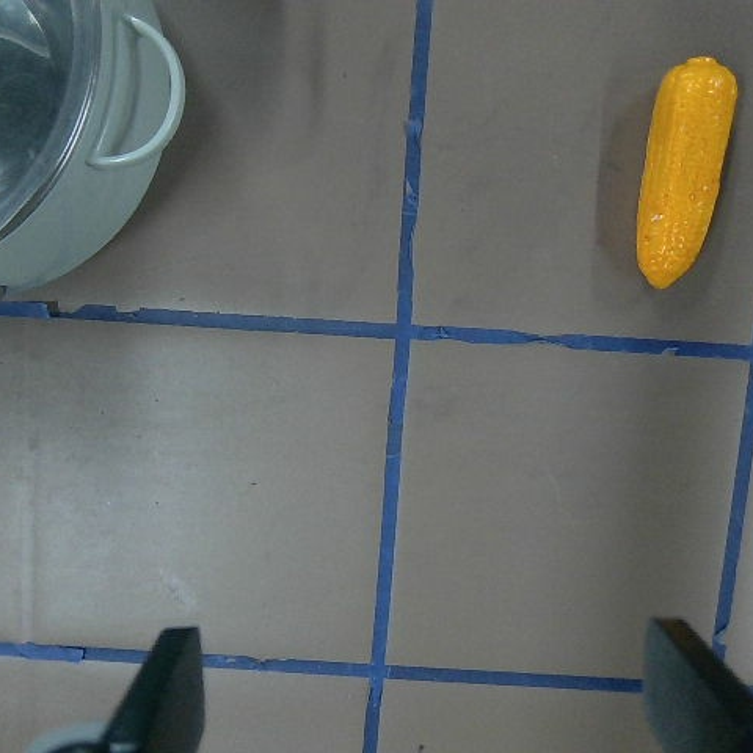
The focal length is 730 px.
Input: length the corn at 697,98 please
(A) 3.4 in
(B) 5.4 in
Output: (B)
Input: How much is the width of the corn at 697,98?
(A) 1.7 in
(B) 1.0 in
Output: (A)
